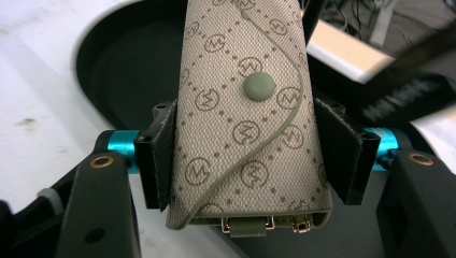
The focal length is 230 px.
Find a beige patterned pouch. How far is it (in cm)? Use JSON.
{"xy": [251, 184], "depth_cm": 8.3}
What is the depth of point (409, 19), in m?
1.48
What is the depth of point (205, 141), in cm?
8.8
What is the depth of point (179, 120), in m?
0.10
